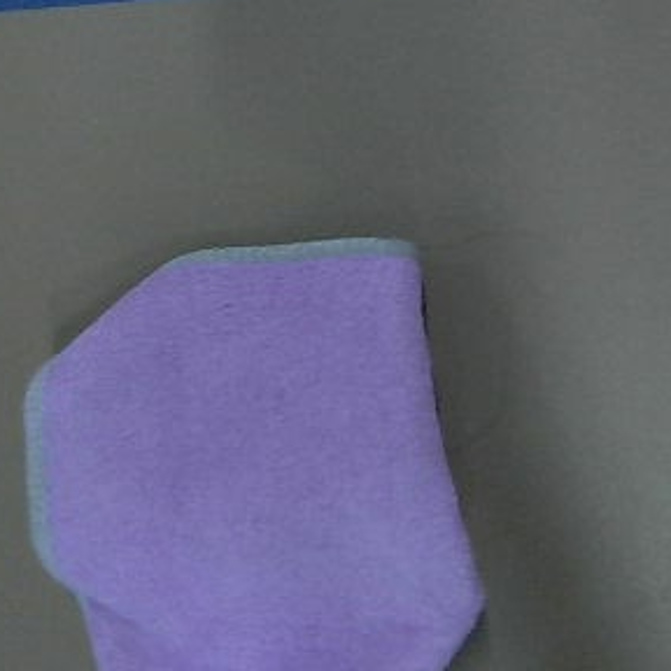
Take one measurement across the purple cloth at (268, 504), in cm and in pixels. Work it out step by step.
Real size ≈ 13.2 cm
Endpoints: (41, 549), (446, 470)
Apparent size = sqrt((446 - 41)^2 + (549 - 470)^2) = 413 px
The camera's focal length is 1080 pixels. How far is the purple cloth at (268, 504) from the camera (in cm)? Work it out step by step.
Distance = focal length * real size / apparent size = 1080 * 13.2 / 413 = 34.5 cm
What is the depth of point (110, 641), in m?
0.35
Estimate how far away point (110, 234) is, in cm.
36.2
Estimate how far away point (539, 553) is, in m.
0.35
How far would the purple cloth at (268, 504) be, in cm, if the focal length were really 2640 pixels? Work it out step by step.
Distance = focal length * real size / apparent size = 2640 * 13.2 / 413 = 84.4 cm
